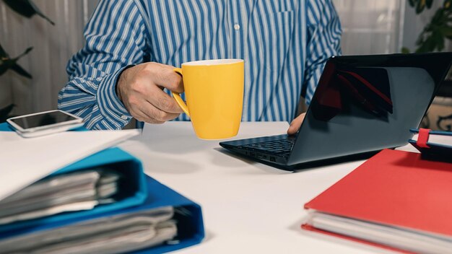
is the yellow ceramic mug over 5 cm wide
Yes.

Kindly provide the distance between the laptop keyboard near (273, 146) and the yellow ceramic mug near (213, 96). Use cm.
17.7 cm.

